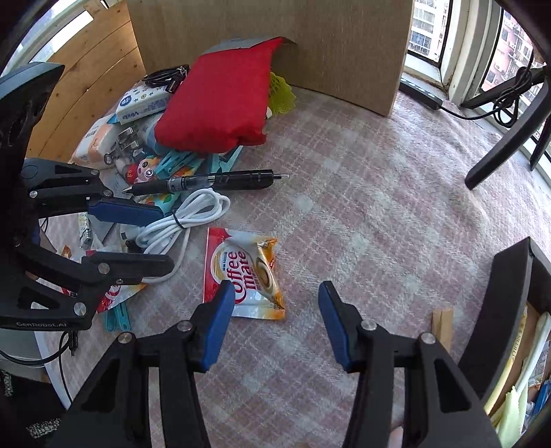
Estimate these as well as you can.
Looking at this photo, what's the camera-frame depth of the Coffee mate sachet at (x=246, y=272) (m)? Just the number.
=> 0.140
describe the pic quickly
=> A gripper with blue fingertips is over a small red, white and gold sachet, with a pen, a bundled white cable, a red pouch and other clutter to the left.
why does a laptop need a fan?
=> It moves hot air away so the processor and other parts don't overheat.
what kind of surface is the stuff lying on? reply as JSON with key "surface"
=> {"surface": "greyish fabric-covered surface"}
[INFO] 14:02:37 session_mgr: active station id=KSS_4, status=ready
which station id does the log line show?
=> KSS_4
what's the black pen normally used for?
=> Writing
